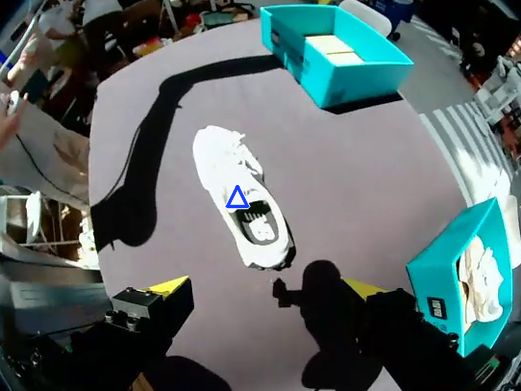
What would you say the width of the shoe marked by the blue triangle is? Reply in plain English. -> Somewhere near 7.8 centimeters.
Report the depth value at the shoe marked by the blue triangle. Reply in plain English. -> Its depth is about 27.8 centimeters.
